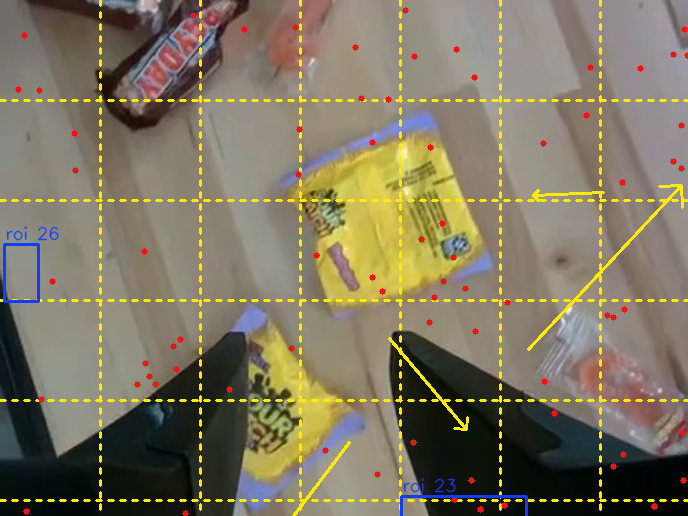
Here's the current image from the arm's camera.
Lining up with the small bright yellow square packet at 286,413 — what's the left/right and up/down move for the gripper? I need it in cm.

Left: 1.0 cm, then down: 8.8 cm

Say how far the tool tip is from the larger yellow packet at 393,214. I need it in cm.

Roughly 14.1 cm

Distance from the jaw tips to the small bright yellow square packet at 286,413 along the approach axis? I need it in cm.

Roughly 10.2 cm

